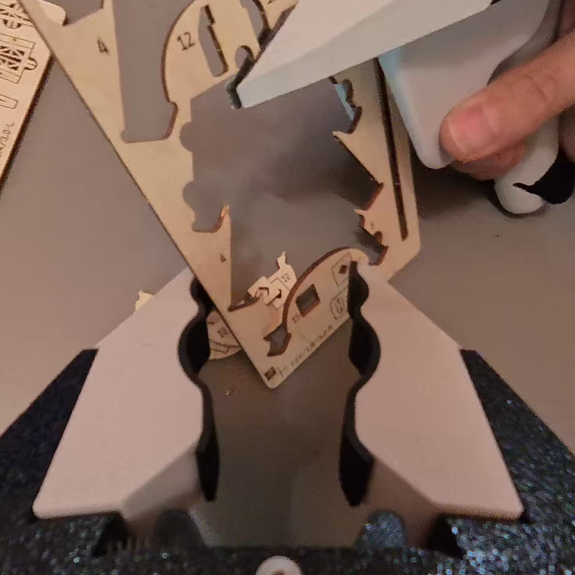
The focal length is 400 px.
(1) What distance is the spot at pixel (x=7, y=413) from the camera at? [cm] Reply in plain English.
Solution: About 13 cm from the camera.
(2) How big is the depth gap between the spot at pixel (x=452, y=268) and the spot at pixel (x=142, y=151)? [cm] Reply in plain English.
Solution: That's about 9 cm.
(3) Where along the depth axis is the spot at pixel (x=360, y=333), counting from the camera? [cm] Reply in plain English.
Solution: Looks like 10 cm.
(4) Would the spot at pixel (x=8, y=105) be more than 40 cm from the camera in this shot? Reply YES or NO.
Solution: NO
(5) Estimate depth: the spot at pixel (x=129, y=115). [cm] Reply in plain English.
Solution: The depth is 17 cm.
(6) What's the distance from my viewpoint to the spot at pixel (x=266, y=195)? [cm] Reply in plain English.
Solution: Somewhere near 17 cm.
